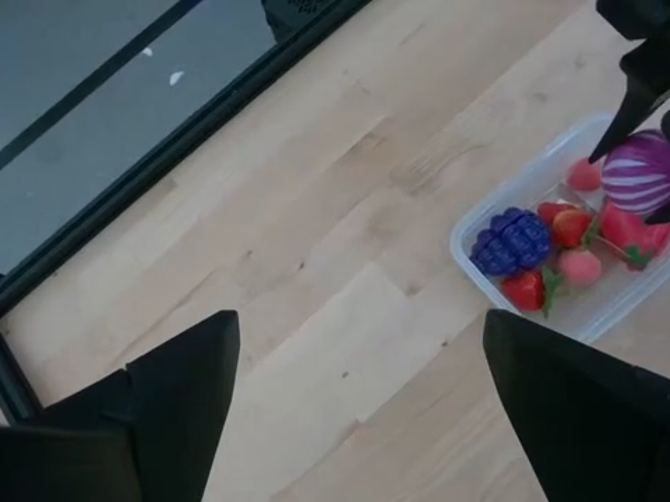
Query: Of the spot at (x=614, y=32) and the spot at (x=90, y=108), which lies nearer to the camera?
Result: the spot at (x=614, y=32)
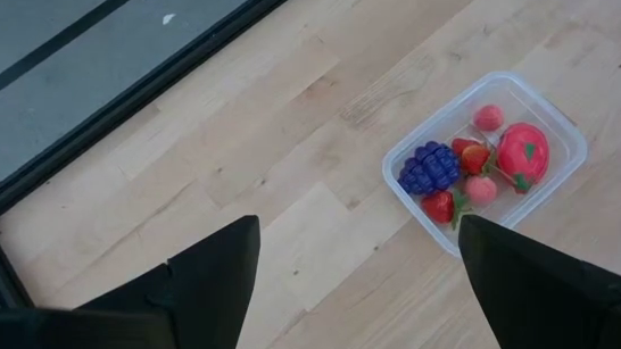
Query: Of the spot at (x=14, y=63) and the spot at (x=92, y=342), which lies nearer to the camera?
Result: the spot at (x=92, y=342)
